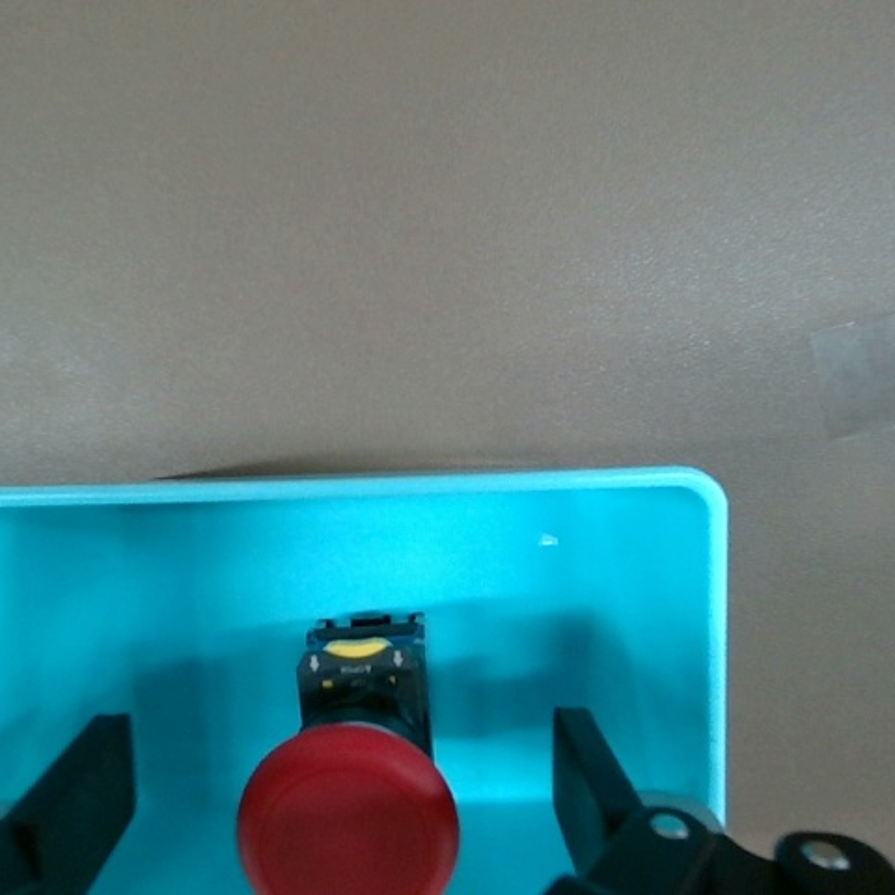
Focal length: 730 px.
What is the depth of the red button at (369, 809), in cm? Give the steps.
Actual span ≈ 3.7 cm
Edges: (239, 809), (454, 809)
Span in pixels = 454 − 239 = 215 px
Distance from the camera = focal length × actual span / span in pixels = 730 × 3.7 / 215 = 12.6 cm
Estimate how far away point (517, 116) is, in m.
0.186
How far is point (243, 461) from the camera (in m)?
0.196
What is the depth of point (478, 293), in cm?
19.0
